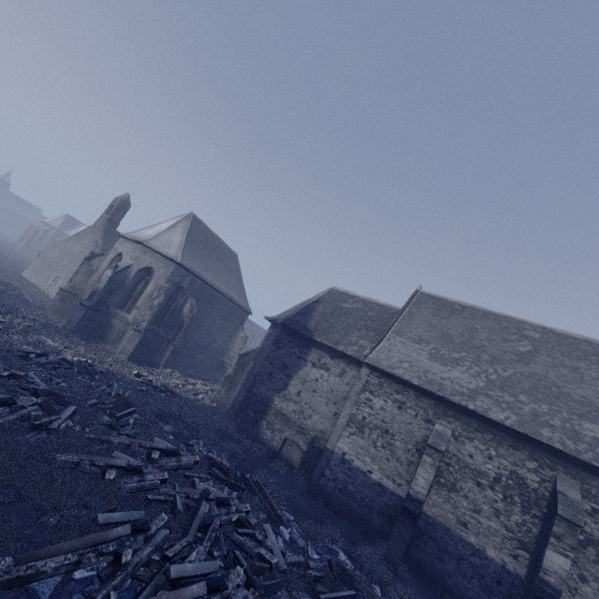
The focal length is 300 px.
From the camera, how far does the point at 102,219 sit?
105 ft

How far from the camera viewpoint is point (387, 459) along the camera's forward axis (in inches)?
539

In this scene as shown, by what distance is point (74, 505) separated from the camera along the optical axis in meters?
6.39

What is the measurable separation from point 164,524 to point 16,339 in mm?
12130

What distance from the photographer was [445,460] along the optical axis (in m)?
12.8

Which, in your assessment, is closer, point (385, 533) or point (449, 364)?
point (385, 533)

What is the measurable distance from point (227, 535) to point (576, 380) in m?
15.9

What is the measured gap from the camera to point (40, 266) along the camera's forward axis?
32.8 m

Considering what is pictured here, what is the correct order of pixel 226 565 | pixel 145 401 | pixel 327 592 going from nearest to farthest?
pixel 226 565 → pixel 327 592 → pixel 145 401

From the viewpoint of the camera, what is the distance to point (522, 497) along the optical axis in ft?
37.5

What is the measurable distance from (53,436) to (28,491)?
2.30 meters

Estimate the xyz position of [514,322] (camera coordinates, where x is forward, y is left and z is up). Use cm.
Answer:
(1697, -1217, -130)

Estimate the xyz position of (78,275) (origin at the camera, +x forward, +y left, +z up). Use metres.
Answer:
(21.14, 15.62, 1.68)

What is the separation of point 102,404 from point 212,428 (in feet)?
21.8

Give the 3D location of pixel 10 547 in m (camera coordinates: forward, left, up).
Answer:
(4.84, 4.67, -4.00)

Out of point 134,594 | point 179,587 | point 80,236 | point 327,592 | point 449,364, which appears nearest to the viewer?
point 134,594

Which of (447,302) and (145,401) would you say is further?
(447,302)

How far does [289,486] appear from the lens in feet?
46.6

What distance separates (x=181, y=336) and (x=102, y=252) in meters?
15.2

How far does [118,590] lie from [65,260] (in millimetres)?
34845

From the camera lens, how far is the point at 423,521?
12289 millimetres

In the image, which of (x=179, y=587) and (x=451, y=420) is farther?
(x=451, y=420)

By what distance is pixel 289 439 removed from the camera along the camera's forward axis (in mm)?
16969
